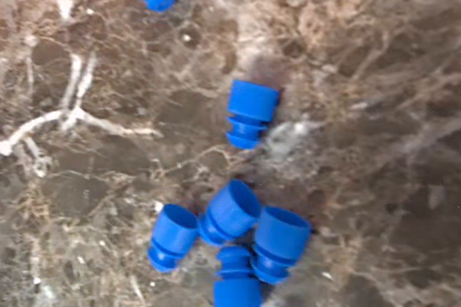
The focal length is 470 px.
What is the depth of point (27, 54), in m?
0.226
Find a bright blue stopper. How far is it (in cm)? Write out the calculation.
Position in the image: (285, 232)
Opposite edges: (266, 282), (289, 212)
Apparent span = sqrt((289 - 266)**2 + (282 - 212)**2) = 74 px
Actual span ~ 2.2 cm
Distance from the camera = focal length * actual span / apparent span = 470 * 2.2 / 74 = 14.0 cm
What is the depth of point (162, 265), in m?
0.168
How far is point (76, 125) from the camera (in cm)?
20.7
